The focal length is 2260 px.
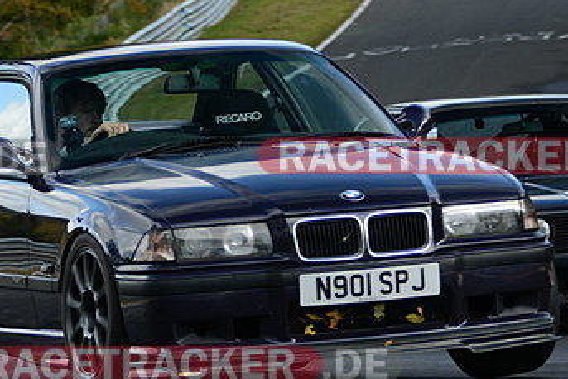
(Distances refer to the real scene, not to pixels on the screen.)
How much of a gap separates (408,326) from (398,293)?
0.51ft

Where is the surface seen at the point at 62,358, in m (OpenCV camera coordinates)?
(-1.04, 0.79, 10.54)

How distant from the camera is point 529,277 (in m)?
10.0

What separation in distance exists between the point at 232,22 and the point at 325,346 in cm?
4099

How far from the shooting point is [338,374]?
424 inches

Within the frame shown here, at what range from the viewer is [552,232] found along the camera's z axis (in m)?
13.9

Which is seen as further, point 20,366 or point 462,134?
point 462,134

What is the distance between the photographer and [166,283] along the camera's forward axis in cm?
942

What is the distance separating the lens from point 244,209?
9.55 meters

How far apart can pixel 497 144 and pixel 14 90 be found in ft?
14.2

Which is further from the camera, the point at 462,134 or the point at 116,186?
the point at 462,134

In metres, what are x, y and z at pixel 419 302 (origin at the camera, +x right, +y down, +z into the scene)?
(0.58, 0.48, 9.76)

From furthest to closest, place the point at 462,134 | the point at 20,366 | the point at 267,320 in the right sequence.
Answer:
the point at 462,134, the point at 20,366, the point at 267,320

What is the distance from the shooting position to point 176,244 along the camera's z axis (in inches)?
374

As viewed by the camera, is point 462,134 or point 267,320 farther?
point 462,134

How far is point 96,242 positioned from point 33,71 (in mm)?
1652

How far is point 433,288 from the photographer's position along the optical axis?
9.74 m

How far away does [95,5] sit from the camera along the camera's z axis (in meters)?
51.4

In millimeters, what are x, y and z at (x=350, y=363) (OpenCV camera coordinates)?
(321, 844, 11019)

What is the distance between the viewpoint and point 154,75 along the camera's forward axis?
35.4 ft

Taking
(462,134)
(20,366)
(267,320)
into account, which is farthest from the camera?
(462,134)

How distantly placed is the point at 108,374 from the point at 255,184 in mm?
1074

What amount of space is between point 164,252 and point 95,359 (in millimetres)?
780
